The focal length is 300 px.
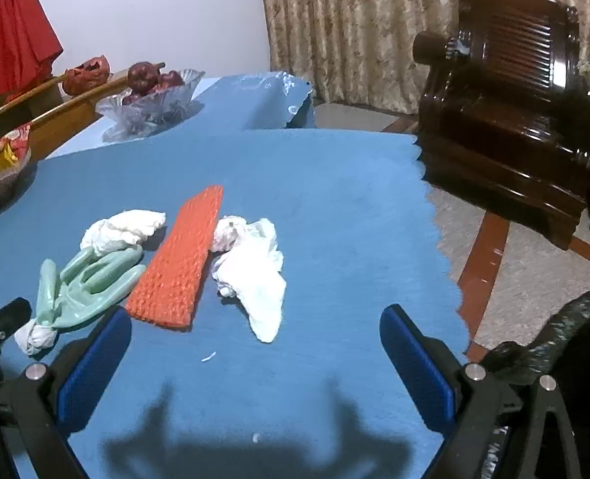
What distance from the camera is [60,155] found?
0.527 meters

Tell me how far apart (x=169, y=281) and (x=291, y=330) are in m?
0.102

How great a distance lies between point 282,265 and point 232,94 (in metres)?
0.627

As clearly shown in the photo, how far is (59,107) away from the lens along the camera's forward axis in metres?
0.885

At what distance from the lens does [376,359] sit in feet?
0.610

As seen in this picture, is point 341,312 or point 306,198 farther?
point 306,198

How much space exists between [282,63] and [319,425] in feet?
8.408

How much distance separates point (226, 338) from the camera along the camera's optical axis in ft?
0.674

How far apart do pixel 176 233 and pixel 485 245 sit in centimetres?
101.7

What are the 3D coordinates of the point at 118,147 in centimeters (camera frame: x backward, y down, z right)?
(-48.2, -17.4, -32.9)

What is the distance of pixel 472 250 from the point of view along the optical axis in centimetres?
90.4

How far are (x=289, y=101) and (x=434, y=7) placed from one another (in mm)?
1365

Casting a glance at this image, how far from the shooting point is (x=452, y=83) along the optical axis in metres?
0.979

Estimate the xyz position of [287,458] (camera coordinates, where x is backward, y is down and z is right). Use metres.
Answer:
(-0.140, 0.126, 0.000)

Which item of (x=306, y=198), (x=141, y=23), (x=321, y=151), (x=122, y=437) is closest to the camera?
(x=122, y=437)

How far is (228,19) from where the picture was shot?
1738 mm

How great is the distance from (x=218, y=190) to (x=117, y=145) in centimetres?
37.3

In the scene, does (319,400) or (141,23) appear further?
(141,23)

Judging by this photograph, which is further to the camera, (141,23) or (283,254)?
(141,23)

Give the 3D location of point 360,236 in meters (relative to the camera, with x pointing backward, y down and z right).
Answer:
(-0.276, -0.003, 0.061)

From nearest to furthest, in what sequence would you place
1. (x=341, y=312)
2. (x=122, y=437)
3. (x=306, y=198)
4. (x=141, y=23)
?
(x=122, y=437), (x=341, y=312), (x=306, y=198), (x=141, y=23)

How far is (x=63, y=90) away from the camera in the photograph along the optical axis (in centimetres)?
104.5

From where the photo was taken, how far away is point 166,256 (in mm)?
244
